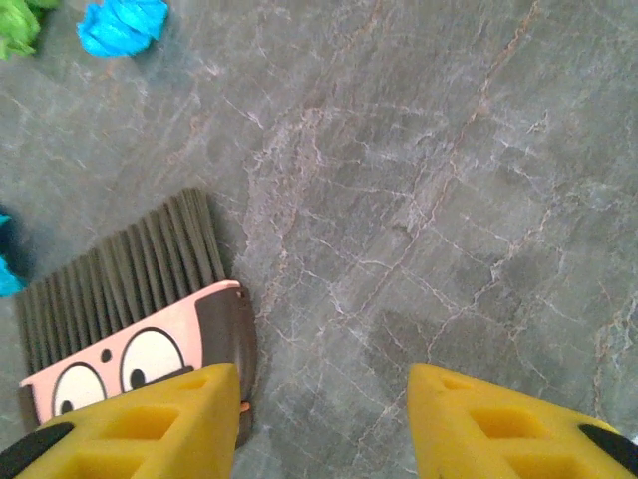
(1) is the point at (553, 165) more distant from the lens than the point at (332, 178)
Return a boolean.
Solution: false
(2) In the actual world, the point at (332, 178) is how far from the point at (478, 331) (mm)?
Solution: about 86mm
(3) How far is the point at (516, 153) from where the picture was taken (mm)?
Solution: about 144mm
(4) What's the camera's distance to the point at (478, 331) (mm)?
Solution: about 143mm
